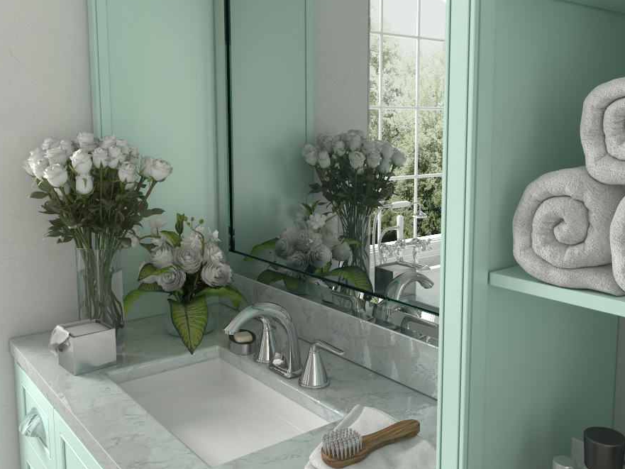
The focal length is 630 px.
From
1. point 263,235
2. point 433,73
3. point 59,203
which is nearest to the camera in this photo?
point 433,73

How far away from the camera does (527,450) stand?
3.38 feet

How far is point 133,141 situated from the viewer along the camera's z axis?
2089 mm

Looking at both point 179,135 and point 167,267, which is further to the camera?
point 179,135

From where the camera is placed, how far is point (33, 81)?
193 centimetres

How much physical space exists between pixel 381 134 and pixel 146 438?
2.96 feet

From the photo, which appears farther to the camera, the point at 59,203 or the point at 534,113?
the point at 59,203

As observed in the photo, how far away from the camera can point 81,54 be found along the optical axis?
2005mm

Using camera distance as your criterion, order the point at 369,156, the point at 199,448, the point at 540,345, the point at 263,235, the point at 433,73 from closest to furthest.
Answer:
the point at 540,345
the point at 433,73
the point at 199,448
the point at 369,156
the point at 263,235

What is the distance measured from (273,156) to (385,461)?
1.08 metres

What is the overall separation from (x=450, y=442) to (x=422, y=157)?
0.75m

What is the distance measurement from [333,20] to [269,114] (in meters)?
0.41

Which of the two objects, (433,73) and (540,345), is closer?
(540,345)

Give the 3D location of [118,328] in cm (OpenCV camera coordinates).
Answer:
(-58, 28, 192)

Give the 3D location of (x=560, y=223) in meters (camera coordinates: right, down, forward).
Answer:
(0.32, -0.01, 0.81)

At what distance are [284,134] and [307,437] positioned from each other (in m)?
0.95

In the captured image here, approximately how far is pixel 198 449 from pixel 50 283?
85cm

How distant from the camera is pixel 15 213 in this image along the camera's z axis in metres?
1.96

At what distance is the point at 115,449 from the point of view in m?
1.33

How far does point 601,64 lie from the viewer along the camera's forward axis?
3.36ft

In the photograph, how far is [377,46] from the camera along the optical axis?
1.58 metres

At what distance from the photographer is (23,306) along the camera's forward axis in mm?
2012

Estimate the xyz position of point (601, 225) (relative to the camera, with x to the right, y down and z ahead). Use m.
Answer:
(0.36, -0.01, 0.77)
